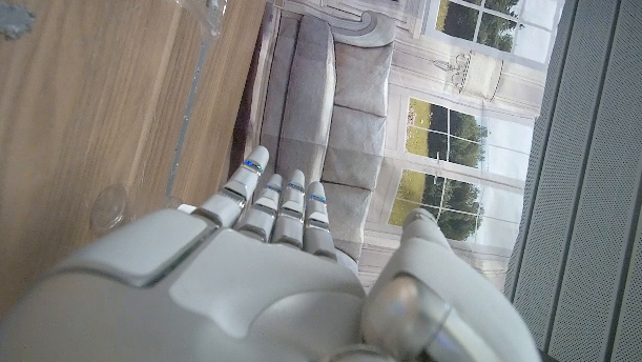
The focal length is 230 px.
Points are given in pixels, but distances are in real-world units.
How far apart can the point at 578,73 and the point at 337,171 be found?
1670 millimetres

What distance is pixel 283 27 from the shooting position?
62.3 cm

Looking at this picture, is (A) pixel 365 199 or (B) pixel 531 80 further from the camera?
(B) pixel 531 80

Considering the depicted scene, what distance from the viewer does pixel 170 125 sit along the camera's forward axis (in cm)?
31.2

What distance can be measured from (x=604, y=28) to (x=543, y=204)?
0.92 m

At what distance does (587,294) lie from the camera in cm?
101.6

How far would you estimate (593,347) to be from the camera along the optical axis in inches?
37.22

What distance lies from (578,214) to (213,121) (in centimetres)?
167.4

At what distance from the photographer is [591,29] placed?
129.7 cm

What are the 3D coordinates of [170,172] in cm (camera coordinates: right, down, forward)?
(-21.1, -1.1, 33.9)

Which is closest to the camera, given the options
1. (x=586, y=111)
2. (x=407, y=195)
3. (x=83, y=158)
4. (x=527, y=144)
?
(x=83, y=158)

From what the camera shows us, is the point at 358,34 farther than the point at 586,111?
No

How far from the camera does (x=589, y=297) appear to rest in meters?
1.00

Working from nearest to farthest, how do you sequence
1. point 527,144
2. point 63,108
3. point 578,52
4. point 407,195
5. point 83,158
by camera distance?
point 63,108
point 83,158
point 407,195
point 527,144
point 578,52

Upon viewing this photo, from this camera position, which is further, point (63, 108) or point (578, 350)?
point (578, 350)

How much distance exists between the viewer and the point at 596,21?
4.200 feet

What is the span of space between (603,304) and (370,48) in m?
1.41

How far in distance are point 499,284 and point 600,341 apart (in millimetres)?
762

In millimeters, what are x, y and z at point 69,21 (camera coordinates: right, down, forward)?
(-161, -94, 162)

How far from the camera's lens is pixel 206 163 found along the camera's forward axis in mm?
468

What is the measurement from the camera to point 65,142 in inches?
6.96

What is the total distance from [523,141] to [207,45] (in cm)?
85.6

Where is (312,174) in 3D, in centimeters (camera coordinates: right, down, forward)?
(-2.1, -1.6, 62.0)
